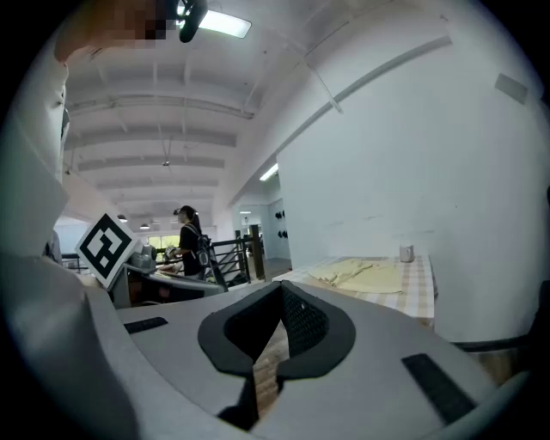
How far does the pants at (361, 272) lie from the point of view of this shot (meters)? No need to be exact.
0.6 meters
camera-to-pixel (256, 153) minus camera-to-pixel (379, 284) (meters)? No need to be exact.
1.7 meters
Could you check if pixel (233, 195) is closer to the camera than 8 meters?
Yes
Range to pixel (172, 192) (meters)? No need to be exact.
4.3 meters
